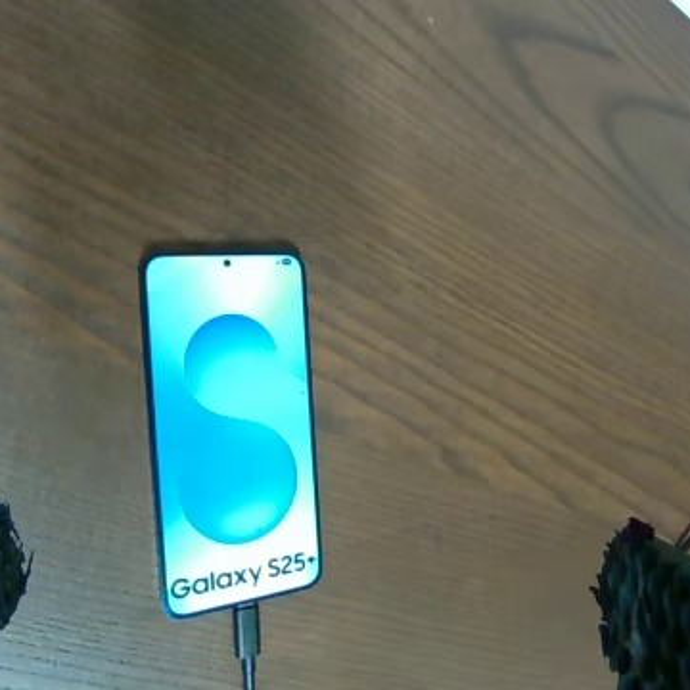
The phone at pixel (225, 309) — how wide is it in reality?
74 millimetres
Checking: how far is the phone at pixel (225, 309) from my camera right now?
273 millimetres
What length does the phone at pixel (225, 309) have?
157 millimetres
